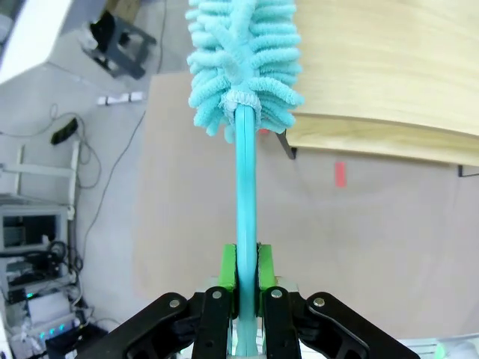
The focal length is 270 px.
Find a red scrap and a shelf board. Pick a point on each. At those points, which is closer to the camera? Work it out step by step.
Red scrap: pixel (340, 174), depth ≈ 55.0 cm
Shelf board: pixel (389, 67), depth ≈ 21.5 cm
Compare the depths: 21.5 < 55.0
Closer to the camera: shelf board
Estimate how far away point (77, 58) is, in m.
1.900
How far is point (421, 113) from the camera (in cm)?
20.7
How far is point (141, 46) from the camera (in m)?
1.651
